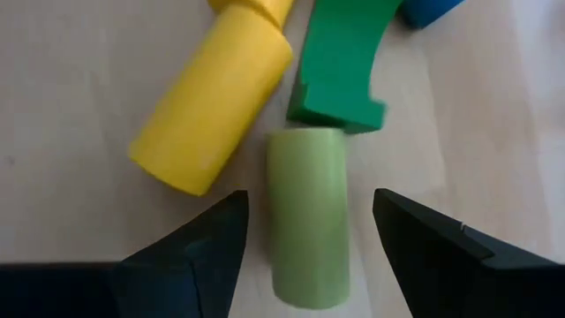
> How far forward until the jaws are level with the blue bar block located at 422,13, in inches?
The blue bar block located at 422,13: 1.1 in.
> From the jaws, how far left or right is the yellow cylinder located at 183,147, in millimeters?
Approximately 41 mm left.
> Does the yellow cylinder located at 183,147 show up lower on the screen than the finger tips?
No.
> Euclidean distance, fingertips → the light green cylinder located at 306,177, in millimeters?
Distance is 18 mm.
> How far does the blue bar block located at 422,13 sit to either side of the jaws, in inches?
My estimate is 1.8 in right.
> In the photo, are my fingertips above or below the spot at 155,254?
In the photo, the fingertips are above the spot at 155,254.
